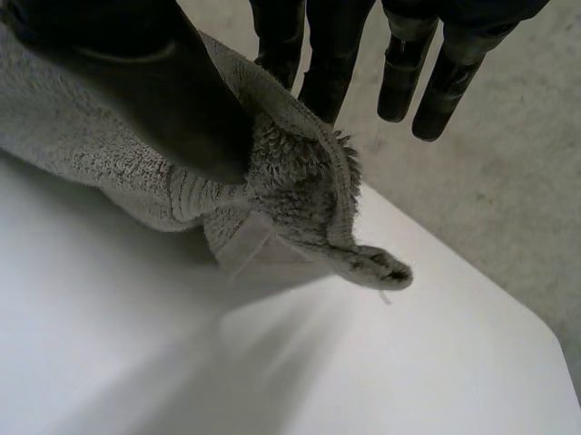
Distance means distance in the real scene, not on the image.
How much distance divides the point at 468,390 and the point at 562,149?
0.402 m

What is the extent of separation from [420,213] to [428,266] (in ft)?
0.458

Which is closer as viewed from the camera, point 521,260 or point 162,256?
point 162,256

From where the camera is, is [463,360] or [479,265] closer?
[463,360]

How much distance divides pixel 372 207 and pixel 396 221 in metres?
0.050

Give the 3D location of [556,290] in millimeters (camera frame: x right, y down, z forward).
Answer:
(459, 129, 602)

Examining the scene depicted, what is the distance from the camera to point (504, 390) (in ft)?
1.419

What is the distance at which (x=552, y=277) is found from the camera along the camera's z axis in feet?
1.972

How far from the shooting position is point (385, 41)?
634 millimetres

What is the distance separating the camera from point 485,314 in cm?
54.6

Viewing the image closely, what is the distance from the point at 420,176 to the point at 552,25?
0.288 m

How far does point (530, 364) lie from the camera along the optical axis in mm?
500

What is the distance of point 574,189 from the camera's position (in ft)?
1.830

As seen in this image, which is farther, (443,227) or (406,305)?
(443,227)

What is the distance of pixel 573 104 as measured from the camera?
532 mm

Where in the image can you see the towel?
(290, 181)

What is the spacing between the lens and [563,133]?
21.51 inches

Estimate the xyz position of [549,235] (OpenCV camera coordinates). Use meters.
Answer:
(0.436, 0.034, 0.588)
